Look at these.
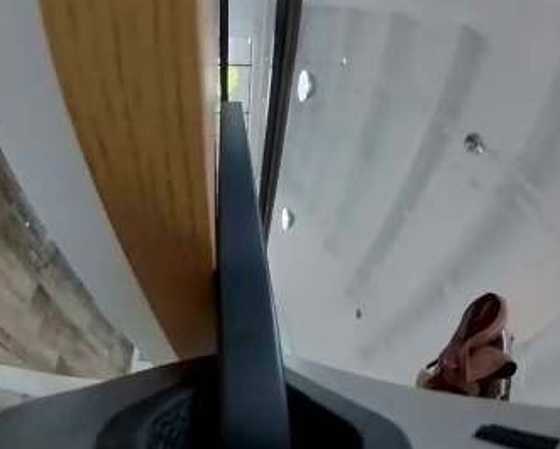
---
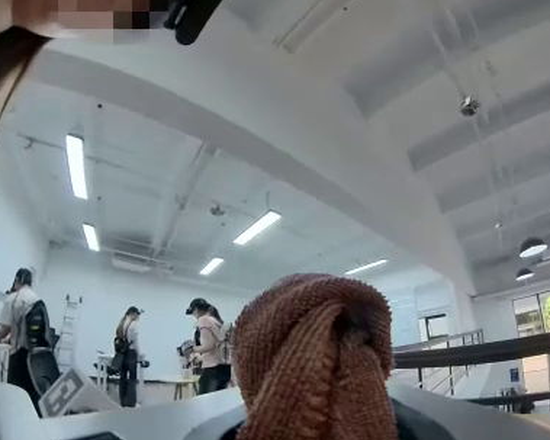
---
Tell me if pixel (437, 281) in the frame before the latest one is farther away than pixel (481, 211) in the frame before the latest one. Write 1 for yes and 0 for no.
1
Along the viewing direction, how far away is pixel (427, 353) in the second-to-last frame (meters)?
3.43 m
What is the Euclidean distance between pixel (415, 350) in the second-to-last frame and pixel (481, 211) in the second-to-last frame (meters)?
2.35 m
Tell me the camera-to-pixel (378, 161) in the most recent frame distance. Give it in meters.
2.34 m
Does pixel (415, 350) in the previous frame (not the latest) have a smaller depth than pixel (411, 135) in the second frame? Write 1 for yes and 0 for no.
0
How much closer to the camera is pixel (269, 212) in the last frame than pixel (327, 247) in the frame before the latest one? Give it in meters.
3.32 m
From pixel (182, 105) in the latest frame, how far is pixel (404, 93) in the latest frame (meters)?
2.43 m
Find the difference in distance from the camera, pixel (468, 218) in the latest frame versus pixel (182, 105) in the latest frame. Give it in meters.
2.72 m
